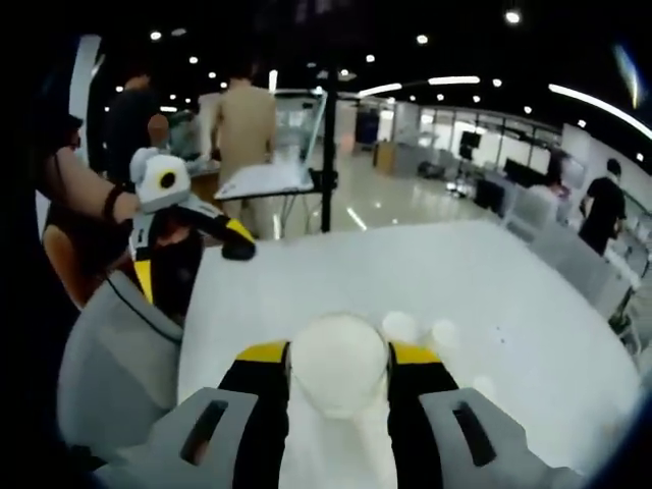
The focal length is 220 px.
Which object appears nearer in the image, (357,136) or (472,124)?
(472,124)

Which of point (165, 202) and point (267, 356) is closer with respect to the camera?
point (267, 356)

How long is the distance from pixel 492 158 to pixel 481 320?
515.4 centimetres

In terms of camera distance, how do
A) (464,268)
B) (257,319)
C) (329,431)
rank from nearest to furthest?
(329,431)
(257,319)
(464,268)

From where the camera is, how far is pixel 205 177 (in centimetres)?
139.0

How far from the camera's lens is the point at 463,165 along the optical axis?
4.128m

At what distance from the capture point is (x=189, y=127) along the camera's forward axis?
151.02 inches

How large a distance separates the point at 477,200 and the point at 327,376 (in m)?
4.847

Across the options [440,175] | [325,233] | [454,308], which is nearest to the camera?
[454,308]

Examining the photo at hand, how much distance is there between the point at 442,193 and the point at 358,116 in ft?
9.359

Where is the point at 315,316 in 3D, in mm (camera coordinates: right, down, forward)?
(-42, 124, 384)

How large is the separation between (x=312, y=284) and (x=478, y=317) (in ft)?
1.235

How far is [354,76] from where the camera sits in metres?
3.972

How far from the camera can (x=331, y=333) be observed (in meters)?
0.114

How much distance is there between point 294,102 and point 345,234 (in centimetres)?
544.8

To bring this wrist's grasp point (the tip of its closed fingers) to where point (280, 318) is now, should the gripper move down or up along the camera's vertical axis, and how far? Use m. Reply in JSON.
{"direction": "down", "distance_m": 0.071}

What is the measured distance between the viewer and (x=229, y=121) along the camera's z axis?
1.039 m

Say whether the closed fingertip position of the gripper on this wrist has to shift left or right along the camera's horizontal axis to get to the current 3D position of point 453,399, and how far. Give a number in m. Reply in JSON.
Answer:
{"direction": "right", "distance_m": 0.026}

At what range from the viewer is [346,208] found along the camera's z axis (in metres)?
3.134

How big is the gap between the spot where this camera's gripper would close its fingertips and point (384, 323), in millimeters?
167

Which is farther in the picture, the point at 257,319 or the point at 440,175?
the point at 440,175

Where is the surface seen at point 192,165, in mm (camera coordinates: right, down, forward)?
(-1185, -680, 1362)

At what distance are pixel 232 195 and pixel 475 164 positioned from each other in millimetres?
5156

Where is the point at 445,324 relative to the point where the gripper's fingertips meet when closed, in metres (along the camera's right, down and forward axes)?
(0.144, 0.053, 0.143)

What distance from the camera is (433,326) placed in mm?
272

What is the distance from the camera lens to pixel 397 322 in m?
0.281

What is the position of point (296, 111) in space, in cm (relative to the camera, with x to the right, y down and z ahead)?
(-104.7, -350.7, 462.3)
